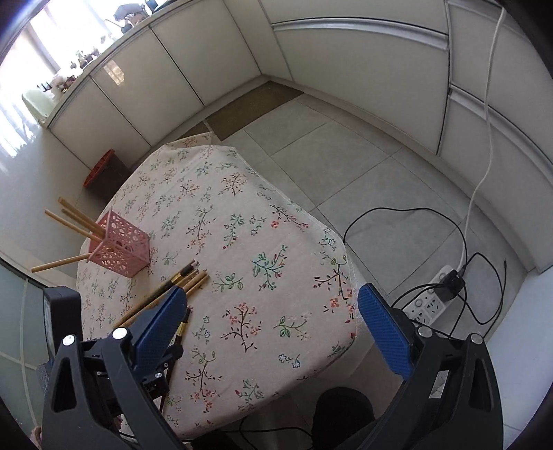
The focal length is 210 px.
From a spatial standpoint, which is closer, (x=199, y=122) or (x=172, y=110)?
(x=172, y=110)

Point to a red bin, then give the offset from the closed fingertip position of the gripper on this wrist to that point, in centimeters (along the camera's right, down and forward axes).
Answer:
(102, 170), offset (-83.7, -32.4, 63.6)

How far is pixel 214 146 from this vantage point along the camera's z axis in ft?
1.43

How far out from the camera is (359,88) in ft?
1.68

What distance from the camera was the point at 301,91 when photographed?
36.16 inches

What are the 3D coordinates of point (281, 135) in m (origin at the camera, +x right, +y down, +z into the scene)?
(0.032, -0.371, 0.788)

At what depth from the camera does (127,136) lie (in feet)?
3.09

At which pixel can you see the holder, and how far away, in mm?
(119,244), 274 mm

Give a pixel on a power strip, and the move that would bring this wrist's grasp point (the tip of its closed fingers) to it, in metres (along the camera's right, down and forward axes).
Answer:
(432, 297), offset (0.325, 0.103, 0.199)

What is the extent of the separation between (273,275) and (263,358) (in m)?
0.10

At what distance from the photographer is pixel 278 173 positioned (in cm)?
68.8

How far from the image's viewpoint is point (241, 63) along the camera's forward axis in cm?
95.4

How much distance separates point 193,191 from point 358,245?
1.250ft

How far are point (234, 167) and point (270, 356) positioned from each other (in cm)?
30.6

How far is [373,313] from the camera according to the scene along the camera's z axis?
88mm

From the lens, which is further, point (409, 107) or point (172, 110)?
point (172, 110)

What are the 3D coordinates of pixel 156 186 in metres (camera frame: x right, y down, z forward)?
(-0.279, -0.101, 0.448)

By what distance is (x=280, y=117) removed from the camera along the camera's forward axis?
86.1 cm

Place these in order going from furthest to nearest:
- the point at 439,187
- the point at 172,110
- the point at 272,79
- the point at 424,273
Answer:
the point at 272,79
the point at 172,110
the point at 439,187
the point at 424,273

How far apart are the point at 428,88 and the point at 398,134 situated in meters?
0.25
